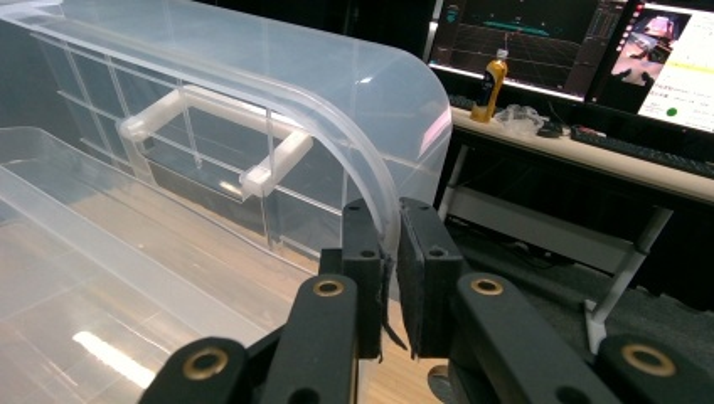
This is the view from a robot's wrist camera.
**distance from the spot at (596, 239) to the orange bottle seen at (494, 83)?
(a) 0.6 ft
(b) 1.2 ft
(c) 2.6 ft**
c

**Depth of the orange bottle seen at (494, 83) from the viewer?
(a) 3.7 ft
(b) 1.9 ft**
a

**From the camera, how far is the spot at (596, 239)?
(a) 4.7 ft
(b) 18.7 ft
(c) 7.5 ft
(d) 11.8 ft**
a

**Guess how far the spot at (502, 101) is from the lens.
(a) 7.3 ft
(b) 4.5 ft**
b

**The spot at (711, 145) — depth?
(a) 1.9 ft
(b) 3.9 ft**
b

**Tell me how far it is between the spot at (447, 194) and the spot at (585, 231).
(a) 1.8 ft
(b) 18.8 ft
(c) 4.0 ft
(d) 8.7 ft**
a

